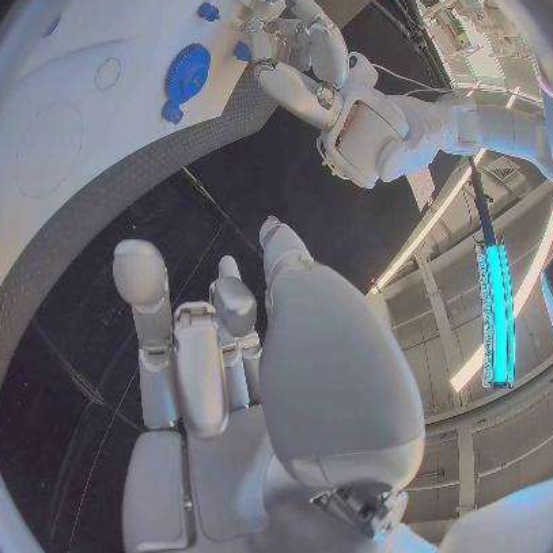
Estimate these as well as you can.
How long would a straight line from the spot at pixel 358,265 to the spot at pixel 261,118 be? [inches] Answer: approx. 36.2 in
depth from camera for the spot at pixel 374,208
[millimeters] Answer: approx. 1013 mm
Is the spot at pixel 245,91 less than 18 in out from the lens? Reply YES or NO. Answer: YES
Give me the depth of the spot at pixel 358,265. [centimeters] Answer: approx. 114.8 cm
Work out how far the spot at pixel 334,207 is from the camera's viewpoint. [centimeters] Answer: approx. 100.3 cm
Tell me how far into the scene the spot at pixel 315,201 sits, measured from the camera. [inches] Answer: approx. 38.8 in
